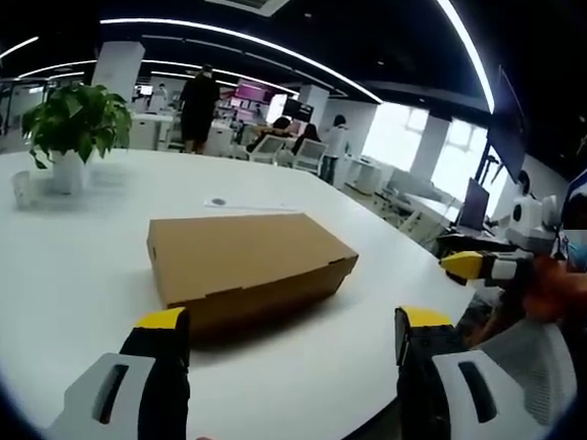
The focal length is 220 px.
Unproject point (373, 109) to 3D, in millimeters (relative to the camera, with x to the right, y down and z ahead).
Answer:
(2281, -3144, 5303)

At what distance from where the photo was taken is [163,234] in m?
0.241

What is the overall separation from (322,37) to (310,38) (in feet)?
0.861

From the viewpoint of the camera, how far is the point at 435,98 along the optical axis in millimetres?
3524

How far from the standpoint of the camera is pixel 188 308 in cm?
17.5

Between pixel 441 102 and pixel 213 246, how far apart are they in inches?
216.51

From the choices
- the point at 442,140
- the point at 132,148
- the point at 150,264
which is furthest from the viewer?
the point at 442,140

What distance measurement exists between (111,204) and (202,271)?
40.4 centimetres

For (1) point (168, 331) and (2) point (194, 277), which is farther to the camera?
(2) point (194, 277)

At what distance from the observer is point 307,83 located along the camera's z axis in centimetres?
575.2

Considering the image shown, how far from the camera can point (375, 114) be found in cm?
528.8

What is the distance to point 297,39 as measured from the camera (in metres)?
3.371

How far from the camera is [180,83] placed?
4611mm

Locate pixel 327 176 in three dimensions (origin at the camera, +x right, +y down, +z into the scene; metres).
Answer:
(0.616, -0.801, 3.863)

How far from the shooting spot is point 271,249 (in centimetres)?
29.1

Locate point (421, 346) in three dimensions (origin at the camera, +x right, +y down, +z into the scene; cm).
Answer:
(5.3, 5.3, 6.7)

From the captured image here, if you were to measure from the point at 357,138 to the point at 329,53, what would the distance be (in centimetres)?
258.5

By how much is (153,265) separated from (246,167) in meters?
0.862

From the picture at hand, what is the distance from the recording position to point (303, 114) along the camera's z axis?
12.533 ft

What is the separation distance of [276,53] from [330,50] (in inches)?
53.88

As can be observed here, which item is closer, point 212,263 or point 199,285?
point 199,285

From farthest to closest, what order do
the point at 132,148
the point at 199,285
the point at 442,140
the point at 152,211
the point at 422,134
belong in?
1. the point at 422,134
2. the point at 442,140
3. the point at 132,148
4. the point at 152,211
5. the point at 199,285

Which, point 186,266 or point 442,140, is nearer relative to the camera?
point 186,266
